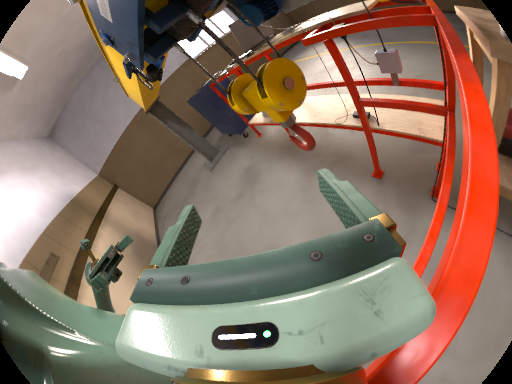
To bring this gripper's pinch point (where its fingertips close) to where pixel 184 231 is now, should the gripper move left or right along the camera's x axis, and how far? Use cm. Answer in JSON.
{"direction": "left", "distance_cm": 5.4}

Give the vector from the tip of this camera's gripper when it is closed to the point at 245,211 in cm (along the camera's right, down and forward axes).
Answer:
(-10.0, 18.1, 153.5)

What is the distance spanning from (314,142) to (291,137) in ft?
0.338

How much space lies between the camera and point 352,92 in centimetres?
60.8

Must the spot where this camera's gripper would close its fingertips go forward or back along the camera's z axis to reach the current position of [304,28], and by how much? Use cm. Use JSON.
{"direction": "forward", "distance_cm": 43.5}

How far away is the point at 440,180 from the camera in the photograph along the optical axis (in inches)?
22.17

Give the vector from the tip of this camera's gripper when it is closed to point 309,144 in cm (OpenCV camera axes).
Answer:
(19.0, -17.3, 44.5)

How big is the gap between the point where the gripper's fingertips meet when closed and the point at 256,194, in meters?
1.561

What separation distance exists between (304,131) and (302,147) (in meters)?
0.093

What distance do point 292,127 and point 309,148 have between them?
10.4 cm

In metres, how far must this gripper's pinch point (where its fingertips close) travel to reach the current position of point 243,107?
0.487

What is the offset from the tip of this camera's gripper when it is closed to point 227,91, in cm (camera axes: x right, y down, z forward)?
(-9.3, -33.3, 36.2)

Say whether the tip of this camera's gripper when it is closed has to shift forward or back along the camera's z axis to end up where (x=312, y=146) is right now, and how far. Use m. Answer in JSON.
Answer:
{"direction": "forward", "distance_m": 0.452}

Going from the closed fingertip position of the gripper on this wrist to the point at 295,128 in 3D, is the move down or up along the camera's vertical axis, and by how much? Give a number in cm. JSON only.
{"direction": "up", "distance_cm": 22.3}

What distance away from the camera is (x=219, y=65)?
141.41 inches

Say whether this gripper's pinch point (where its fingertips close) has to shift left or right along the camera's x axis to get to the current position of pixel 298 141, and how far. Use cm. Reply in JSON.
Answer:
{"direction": "right", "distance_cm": 16.5}

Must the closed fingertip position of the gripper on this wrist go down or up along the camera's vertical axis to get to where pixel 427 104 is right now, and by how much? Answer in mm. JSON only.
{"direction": "up", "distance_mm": 327}

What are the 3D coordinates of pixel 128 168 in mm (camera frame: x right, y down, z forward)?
(-2843, -524, 3253)

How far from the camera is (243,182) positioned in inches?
77.37

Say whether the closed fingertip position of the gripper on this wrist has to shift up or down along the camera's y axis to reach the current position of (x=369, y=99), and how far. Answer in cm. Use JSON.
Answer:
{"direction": "up", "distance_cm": 40.4}
